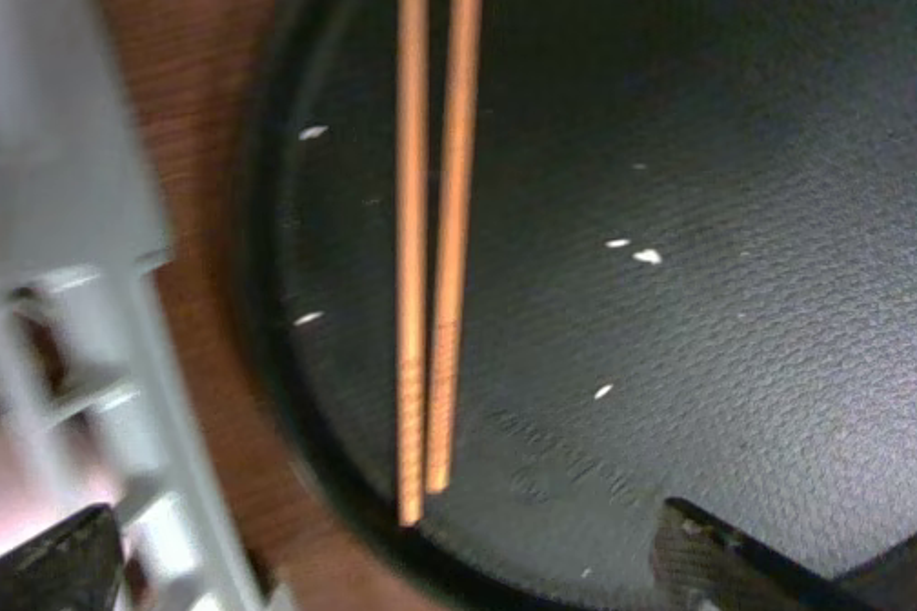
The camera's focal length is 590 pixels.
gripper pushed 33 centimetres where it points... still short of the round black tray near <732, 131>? Nope.
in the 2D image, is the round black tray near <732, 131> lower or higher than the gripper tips In the 2D image, the round black tray near <732, 131> appears higher than the gripper tips.
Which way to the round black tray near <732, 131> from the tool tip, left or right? Right for the round black tray near <732, 131>.
